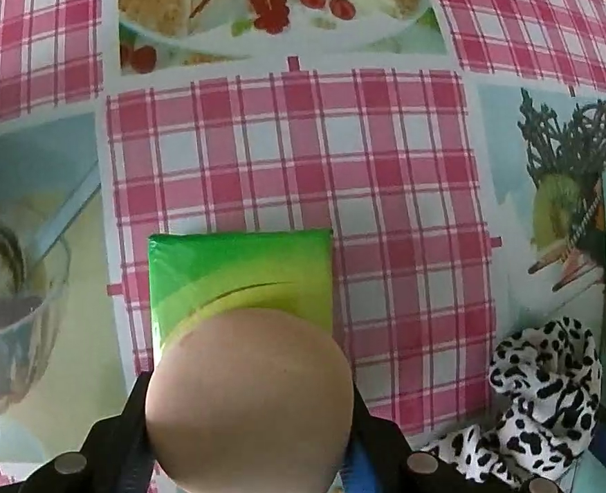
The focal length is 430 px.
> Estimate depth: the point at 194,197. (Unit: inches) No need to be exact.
5 inches
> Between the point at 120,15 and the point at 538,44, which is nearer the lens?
the point at 120,15
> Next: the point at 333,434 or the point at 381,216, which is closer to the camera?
the point at 333,434
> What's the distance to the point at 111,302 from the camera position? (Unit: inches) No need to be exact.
5 inches
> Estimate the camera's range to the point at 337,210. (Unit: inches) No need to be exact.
5 inches
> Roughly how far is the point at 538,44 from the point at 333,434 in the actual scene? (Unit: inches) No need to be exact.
7 inches
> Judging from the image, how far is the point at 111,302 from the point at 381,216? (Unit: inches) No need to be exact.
3 inches
